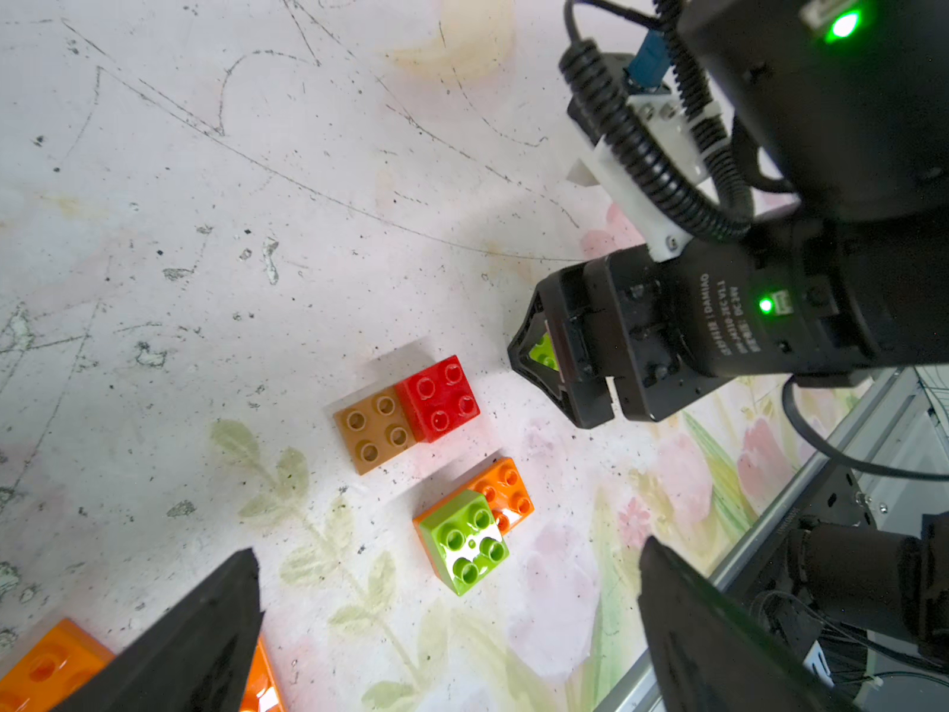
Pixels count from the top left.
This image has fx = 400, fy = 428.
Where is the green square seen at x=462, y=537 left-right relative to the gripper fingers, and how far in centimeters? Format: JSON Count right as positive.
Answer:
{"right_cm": 0.5}
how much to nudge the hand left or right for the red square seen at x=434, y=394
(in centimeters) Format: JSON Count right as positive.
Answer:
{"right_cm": -0.9}
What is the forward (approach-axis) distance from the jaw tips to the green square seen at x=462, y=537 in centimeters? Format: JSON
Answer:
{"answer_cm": 6.6}
